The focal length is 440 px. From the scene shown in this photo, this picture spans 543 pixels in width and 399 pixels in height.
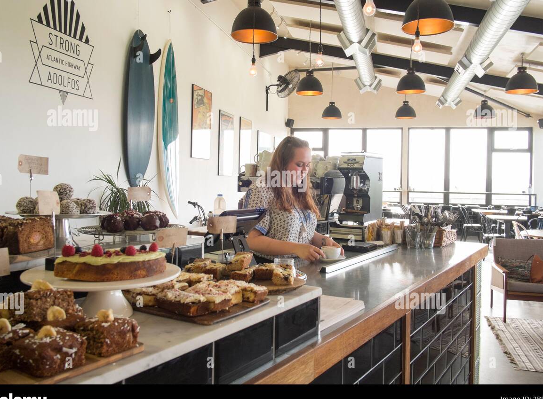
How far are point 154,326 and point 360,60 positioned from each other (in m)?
7.31

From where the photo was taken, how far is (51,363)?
0.75m

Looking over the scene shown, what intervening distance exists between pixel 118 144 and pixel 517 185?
428 inches

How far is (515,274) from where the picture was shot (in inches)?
202

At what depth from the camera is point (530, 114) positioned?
37.8ft

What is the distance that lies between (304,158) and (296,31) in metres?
7.88

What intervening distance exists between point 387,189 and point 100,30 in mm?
9575

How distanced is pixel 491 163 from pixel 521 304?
7.20 meters

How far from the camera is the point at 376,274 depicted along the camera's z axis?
2.36 m

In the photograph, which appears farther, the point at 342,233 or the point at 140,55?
the point at 140,55

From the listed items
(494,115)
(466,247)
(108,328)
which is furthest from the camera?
(494,115)

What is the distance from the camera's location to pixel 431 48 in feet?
27.1

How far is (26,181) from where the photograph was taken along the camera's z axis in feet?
12.0

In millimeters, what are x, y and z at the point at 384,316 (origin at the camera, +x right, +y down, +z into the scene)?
(438, 453, 1706)

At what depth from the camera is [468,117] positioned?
1191 centimetres

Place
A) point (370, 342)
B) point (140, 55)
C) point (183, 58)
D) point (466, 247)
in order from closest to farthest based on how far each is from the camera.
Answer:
point (370, 342) → point (466, 247) → point (140, 55) → point (183, 58)

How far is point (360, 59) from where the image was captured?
24.7ft

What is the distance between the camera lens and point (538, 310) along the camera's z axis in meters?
5.56

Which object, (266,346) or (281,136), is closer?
(266,346)

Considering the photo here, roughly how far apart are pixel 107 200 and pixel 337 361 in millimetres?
3811

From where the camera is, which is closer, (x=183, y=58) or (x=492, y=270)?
(x=492, y=270)

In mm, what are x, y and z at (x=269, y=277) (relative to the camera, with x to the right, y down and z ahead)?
(-5, 247, 1411)
